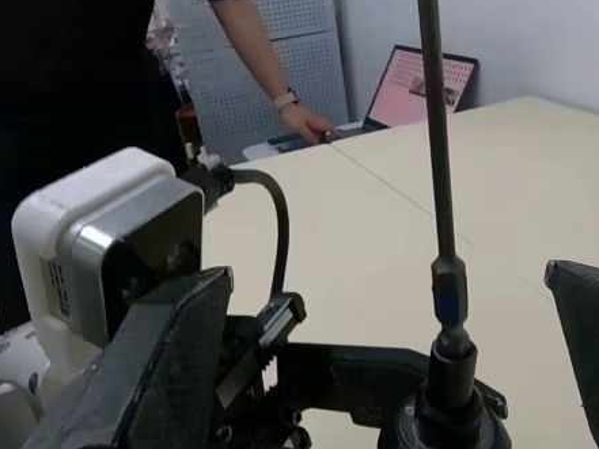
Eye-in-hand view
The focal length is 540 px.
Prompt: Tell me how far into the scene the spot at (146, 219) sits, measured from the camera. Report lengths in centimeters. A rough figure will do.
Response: 14 centimeters

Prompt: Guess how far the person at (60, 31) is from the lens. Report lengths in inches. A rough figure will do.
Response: 35 inches

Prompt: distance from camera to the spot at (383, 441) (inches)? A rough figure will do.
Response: 5 inches

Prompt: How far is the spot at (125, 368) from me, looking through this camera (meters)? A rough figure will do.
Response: 0.07 meters

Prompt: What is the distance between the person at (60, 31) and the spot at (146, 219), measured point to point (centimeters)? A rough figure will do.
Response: 89 centimeters

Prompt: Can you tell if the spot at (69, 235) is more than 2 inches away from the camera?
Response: yes

